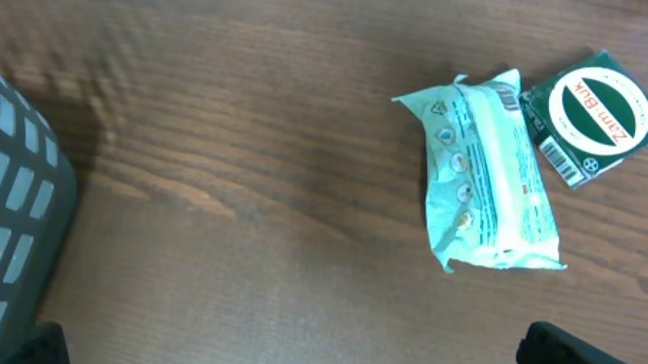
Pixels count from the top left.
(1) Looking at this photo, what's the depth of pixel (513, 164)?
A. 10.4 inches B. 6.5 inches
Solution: A. 10.4 inches
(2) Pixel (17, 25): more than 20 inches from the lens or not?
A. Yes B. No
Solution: B. No
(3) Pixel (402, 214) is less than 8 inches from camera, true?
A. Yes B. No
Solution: B. No
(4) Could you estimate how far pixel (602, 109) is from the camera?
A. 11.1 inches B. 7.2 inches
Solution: A. 11.1 inches
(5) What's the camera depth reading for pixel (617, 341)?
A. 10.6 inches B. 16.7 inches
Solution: A. 10.6 inches
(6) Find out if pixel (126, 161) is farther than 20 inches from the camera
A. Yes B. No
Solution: B. No
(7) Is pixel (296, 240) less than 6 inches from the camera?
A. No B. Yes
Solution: A. No
